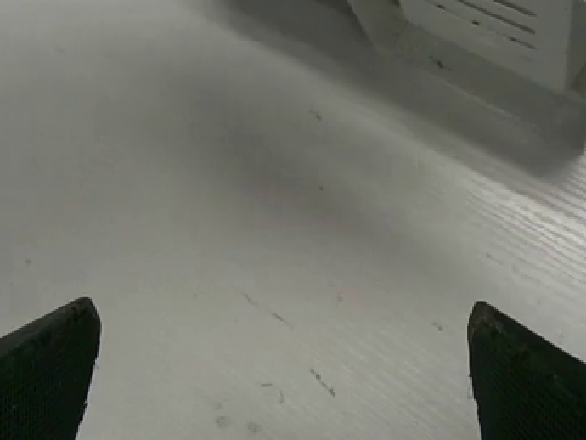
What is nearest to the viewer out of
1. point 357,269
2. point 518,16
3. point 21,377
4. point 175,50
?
point 21,377

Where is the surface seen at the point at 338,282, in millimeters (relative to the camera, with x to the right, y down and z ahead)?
(21, 29, 306)

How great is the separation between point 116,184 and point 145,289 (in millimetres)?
59

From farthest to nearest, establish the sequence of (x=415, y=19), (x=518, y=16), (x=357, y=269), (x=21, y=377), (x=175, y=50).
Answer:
(x=175, y=50)
(x=357, y=269)
(x=415, y=19)
(x=518, y=16)
(x=21, y=377)

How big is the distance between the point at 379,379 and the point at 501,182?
102 mm

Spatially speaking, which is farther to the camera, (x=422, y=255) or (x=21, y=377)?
(x=422, y=255)

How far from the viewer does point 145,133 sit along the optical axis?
1.160 feet

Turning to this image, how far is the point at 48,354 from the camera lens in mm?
121

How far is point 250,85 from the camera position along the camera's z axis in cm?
33.7

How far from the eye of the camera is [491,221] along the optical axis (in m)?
0.29

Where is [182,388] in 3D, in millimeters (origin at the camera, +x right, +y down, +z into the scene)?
(-54, 82, 324)

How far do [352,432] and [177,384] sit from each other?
0.296ft

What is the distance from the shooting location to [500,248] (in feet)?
0.93

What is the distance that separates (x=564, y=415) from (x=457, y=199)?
0.683 feet

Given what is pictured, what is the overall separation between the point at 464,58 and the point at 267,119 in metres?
0.10

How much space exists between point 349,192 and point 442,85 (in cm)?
6.5

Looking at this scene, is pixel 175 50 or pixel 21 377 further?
pixel 175 50

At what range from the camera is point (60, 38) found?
0.38 m

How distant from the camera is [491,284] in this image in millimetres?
282

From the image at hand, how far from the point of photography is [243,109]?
33.6cm

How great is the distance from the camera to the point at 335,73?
32.3 centimetres

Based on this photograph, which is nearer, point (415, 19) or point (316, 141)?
point (415, 19)

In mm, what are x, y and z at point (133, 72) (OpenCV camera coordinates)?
(-86, -79, 362)
